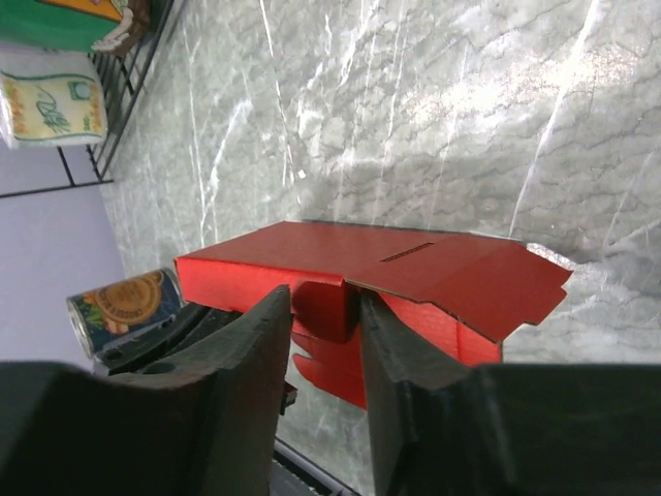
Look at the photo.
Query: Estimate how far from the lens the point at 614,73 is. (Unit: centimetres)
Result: Approximately 13.4 centimetres.
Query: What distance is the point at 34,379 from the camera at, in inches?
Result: It's about 1.3 inches away.
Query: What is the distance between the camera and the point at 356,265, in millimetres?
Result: Approximately 159 millimetres.
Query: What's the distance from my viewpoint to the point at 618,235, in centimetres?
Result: Looks like 14.6 centimetres.
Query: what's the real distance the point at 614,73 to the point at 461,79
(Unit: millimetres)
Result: Around 57 millimetres, point to point.
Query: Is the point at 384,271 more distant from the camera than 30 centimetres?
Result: No.
